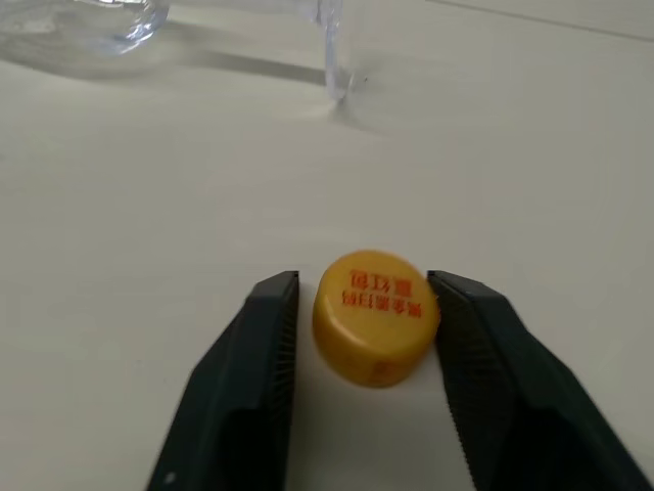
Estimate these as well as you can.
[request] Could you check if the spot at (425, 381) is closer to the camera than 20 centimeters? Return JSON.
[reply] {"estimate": true}
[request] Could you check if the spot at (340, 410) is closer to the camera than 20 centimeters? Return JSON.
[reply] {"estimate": true}
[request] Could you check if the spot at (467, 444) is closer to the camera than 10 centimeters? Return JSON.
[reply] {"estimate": true}
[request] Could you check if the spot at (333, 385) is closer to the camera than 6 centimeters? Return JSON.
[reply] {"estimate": false}
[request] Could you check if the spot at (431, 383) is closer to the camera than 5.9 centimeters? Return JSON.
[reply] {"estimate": false}
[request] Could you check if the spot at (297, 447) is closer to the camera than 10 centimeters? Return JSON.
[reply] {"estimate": true}
